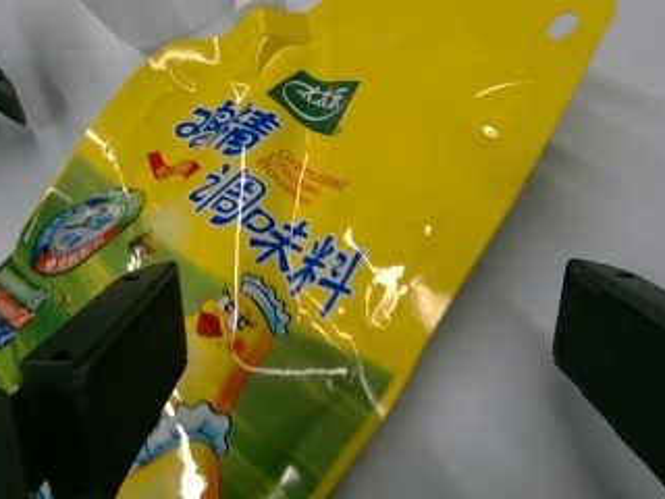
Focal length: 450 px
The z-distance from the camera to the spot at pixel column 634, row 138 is 13.0 cm.
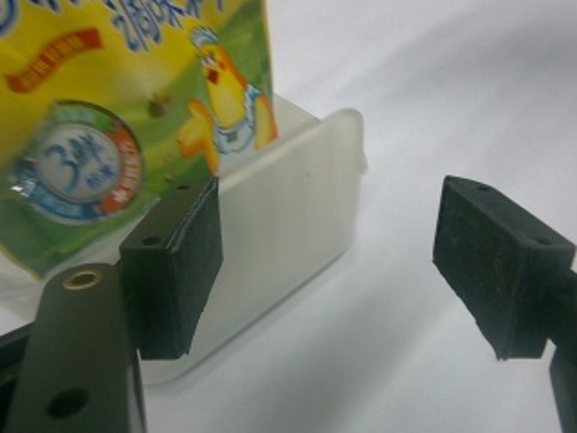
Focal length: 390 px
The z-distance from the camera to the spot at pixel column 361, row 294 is 18.6 cm.
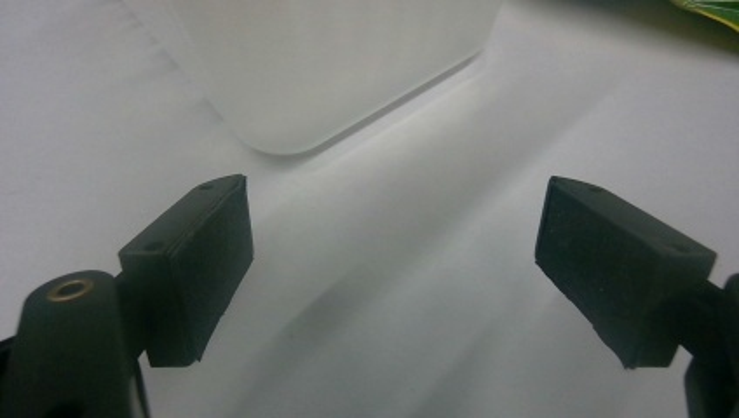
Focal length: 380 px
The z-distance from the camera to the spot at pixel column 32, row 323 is 5.6 cm.
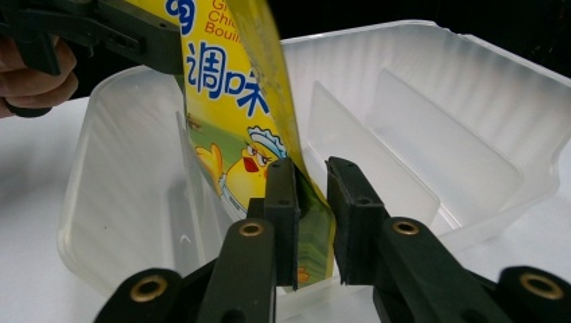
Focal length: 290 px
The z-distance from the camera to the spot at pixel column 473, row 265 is 17.7 cm.
